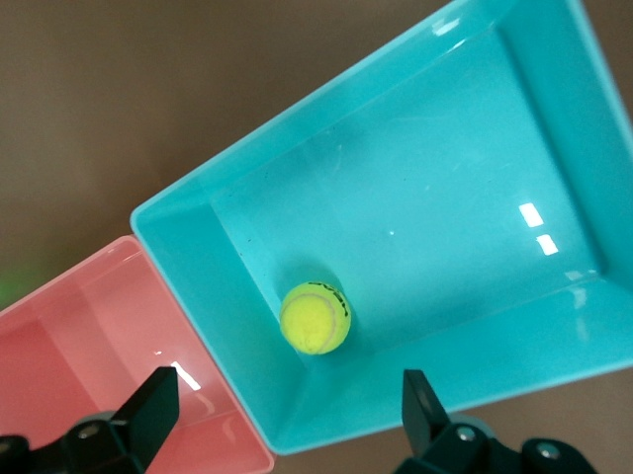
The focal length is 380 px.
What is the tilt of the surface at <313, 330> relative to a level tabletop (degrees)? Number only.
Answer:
18
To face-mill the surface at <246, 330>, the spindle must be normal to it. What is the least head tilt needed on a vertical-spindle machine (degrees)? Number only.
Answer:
87
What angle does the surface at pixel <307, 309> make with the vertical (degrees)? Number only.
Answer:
53
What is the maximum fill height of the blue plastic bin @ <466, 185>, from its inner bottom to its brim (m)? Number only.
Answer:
0.092
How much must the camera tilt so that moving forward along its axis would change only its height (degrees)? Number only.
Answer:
23
